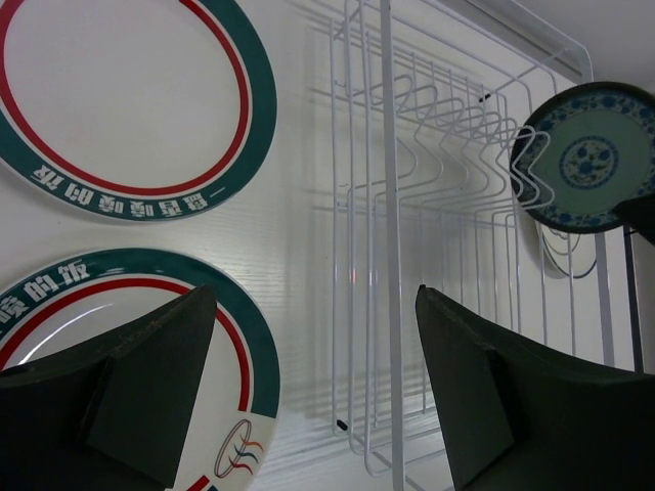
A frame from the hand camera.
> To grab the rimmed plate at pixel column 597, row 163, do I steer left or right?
right
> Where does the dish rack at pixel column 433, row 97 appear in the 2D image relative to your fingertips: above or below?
above
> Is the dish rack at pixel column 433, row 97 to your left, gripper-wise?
nope
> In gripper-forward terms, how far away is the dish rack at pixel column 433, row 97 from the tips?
34.4 cm
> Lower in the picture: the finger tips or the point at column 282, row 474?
the point at column 282, row 474
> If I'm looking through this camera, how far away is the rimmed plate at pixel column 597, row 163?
38.6 cm
